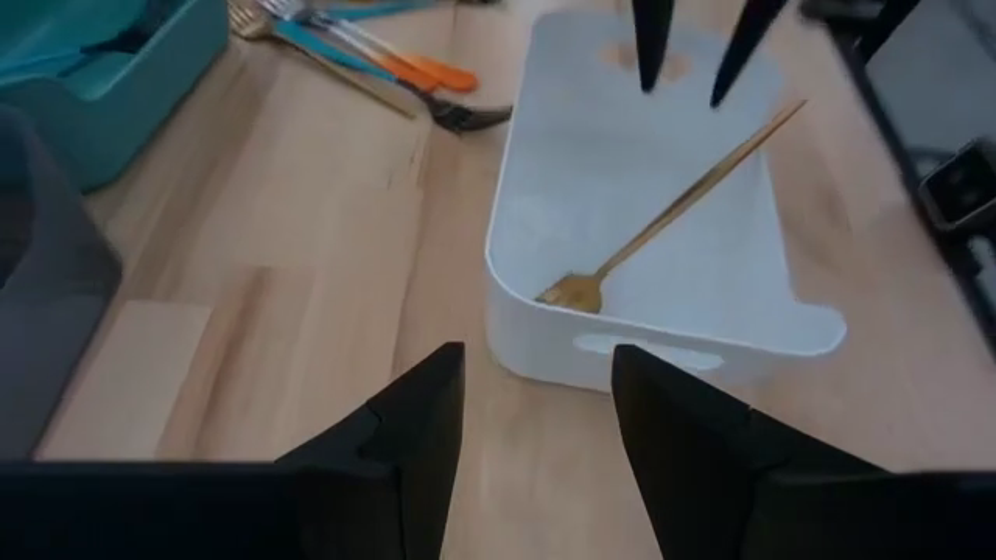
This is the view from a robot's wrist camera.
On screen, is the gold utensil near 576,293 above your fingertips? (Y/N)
Y
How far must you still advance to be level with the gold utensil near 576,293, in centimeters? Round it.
around 16 centimeters
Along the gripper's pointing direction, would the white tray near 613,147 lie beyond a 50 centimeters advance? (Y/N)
N
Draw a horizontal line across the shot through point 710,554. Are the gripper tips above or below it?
above
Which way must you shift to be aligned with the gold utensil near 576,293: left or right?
right
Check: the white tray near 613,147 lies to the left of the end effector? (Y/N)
N
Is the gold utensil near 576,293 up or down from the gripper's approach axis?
down
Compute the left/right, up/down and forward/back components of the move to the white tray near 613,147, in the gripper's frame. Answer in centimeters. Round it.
6 centimeters to the right, then 3 centimeters up, then 24 centimeters forward
